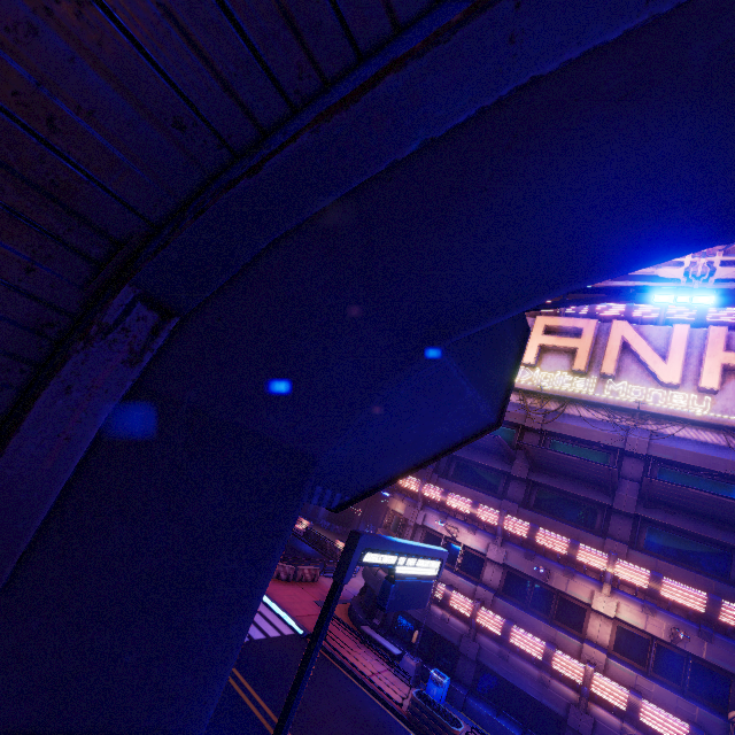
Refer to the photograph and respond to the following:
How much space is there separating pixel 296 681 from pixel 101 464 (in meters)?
6.76

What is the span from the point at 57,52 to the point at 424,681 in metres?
25.2

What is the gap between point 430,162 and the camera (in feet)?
8.52

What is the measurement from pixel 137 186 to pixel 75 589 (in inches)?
113

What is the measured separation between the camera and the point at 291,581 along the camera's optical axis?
25047mm

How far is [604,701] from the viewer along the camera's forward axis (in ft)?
51.3

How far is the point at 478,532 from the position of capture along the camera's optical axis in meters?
20.9

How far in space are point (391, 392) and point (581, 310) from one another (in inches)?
830

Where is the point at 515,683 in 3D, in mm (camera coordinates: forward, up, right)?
(17234, -14838, 6921)

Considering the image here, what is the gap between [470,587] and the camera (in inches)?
783

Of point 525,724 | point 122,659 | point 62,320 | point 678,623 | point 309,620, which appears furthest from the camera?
point 309,620

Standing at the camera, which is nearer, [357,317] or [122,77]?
[122,77]

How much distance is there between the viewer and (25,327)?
2213mm

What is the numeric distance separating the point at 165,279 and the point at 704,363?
75.8 ft

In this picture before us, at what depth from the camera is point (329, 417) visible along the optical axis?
4.20 metres

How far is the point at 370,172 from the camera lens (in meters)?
2.05

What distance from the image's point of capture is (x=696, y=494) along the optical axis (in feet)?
47.0

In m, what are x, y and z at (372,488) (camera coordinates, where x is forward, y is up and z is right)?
(9.51, -3.13, 0.13)

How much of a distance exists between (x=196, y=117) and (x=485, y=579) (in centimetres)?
2341

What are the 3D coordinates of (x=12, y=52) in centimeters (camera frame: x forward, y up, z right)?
(164, 140, -158)

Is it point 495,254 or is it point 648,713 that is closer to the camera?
point 495,254

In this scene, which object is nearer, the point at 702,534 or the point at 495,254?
the point at 495,254

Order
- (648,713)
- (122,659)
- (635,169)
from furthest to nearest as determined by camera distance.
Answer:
(648,713), (122,659), (635,169)
